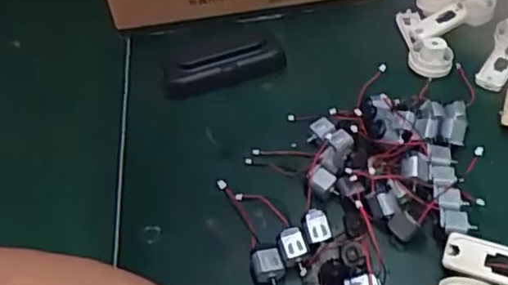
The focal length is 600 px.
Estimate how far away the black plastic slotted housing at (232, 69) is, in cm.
54.7
